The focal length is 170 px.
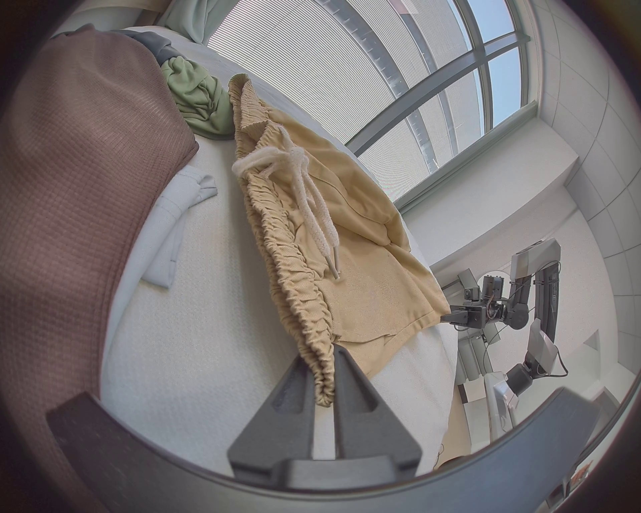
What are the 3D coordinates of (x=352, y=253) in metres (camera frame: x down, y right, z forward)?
(-0.004, 0.037, 0.197)

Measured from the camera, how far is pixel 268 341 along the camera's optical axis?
0.088m

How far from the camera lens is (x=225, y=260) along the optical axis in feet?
0.308

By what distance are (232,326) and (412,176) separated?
2119 millimetres

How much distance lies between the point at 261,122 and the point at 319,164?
0.067 metres

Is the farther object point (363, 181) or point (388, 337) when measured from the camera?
point (363, 181)

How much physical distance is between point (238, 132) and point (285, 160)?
64mm

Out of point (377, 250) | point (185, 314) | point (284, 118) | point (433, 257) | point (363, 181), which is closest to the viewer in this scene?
point (185, 314)

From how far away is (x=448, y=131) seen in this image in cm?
121.6

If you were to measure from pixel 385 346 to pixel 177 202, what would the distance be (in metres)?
0.197

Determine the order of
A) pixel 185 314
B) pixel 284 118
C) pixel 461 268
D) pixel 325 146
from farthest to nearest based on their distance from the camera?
pixel 461 268, pixel 325 146, pixel 284 118, pixel 185 314

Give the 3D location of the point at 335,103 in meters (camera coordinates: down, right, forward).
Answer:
(-1.099, 0.107, 0.976)

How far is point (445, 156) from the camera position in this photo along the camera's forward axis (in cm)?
147.6

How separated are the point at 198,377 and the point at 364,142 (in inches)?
62.71

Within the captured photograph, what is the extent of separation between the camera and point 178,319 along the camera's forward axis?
0.061 metres

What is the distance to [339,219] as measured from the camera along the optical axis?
18.9cm

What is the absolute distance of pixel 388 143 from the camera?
4.202 ft

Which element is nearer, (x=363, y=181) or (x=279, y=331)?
(x=279, y=331)

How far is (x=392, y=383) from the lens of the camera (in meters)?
0.144

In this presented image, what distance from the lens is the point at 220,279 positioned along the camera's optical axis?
0.086m

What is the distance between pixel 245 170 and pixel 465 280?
2536 millimetres

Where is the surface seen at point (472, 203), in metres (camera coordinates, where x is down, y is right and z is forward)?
(-0.598, 1.706, 1.484)

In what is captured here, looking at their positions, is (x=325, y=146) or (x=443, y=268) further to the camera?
(x=443, y=268)
